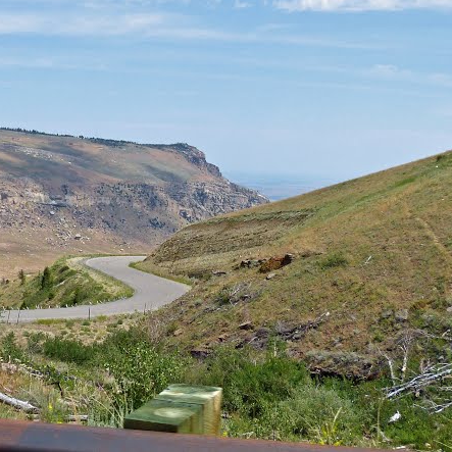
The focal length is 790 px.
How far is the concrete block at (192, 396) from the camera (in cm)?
311.0
